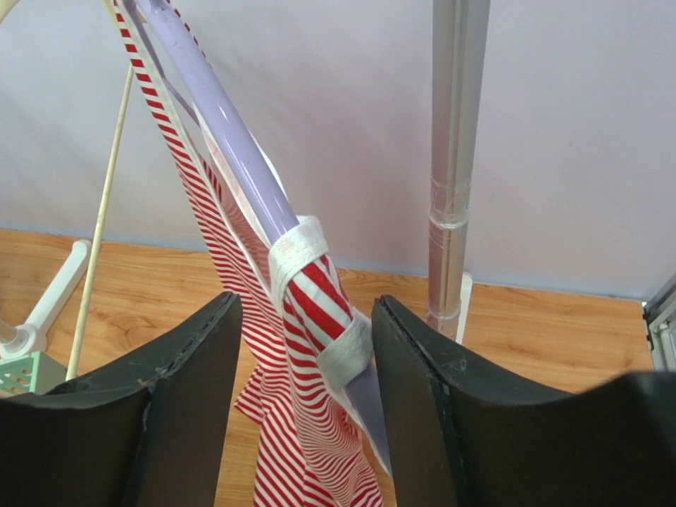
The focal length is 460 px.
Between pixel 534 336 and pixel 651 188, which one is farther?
pixel 534 336

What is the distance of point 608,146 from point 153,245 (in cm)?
64.5

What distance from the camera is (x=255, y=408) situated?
1.831ft

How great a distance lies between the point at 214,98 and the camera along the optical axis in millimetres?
156

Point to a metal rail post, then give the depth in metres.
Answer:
(452,159), 0.216 metres

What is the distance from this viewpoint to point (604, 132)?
0.431 metres

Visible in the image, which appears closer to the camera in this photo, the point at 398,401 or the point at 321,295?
the point at 398,401

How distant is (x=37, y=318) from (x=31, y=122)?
0.958ft

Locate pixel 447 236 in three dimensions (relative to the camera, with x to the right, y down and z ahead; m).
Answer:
(0.061, -0.010, 0.259)

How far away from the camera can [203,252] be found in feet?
2.365

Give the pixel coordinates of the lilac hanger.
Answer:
(220,117)

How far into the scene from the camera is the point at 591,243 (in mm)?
551

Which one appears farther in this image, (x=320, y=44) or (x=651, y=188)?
(x=651, y=188)

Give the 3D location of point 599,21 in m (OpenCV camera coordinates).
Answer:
(0.198, -0.176, 0.356)

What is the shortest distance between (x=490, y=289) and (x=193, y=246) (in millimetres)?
456

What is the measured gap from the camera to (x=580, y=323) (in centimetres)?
59.7

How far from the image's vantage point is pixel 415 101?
1.444ft

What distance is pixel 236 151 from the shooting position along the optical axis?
148mm

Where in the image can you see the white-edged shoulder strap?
[314, 291]

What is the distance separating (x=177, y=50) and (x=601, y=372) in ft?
1.910
